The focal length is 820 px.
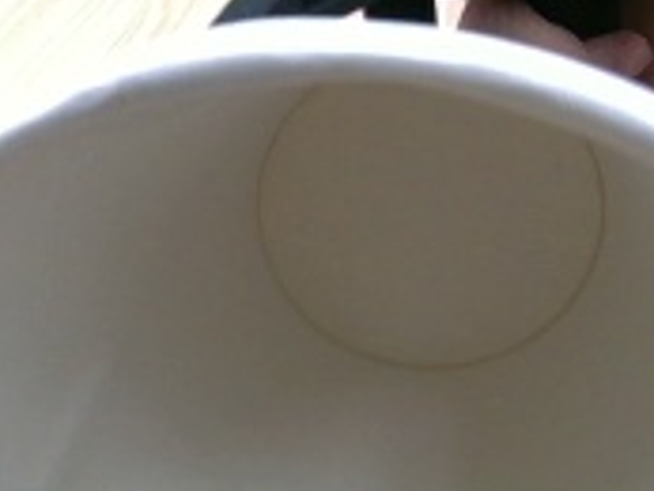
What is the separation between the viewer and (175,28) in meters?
0.454

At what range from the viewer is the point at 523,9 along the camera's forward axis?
0.199m

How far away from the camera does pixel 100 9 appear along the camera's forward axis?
465mm

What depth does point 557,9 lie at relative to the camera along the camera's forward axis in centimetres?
19.6

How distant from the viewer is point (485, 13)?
0.660ft
